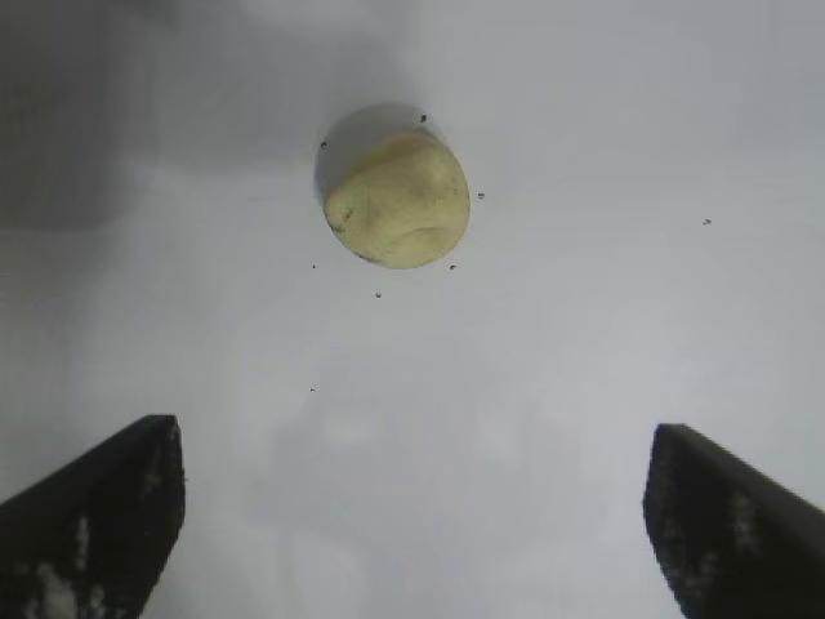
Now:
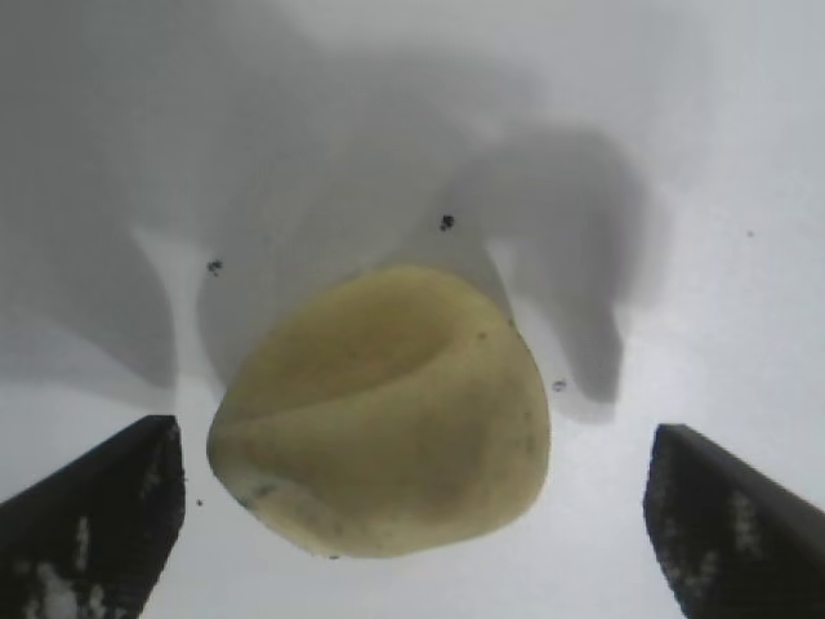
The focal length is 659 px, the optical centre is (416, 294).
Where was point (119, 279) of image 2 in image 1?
[283, 151]
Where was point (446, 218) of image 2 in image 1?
[423, 116]
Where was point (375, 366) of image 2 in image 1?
[390, 155]
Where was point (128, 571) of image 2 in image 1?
on the gripper
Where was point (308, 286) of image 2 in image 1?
[363, 150]
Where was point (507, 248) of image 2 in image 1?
[449, 127]
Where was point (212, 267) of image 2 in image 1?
[322, 143]
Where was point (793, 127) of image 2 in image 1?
[565, 66]
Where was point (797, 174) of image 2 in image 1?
[571, 87]
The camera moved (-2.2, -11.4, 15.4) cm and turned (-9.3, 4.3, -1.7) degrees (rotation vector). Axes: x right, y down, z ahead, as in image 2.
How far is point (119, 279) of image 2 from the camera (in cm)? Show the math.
Match in image 1: (283, 151)
Lens distortion: small
Corrected for the turn = (283, 151) rotated by (9.3, -4.3, 1.7) degrees = (228, 25)
Shift in y = 25 - 279 = -254 px
Pixels from centre = 25 - 294 = -269 px
Depth = (focal length * move down - pixels from centre * move ahead) / shift = (659 * (-11.4) - (-269) * 15.4) / (-254) = (-7512.6 - (-4142.6)) / (-254) = -3370 / (-254) = 13.3 cm
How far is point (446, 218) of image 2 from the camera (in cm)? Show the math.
Match in image 1: (423, 116)
Lens distortion: small
Corrected for the turn = (423, 116) rotated by (9.3, -4.3, 1.7) degrees = (380, -6)
Shift in y = -6 - 218 = -224 px
Pixels from centre = -6 - 294 = -300 px
Depth = (focal length * move down - pixels from centre * move ahead) / shift = (659 * (-11.4) - (-300) * 15.4) / (-224) = (-7512.6 - (-4620)) / (-224) = -2892.6 / (-224) = 12.9 cm
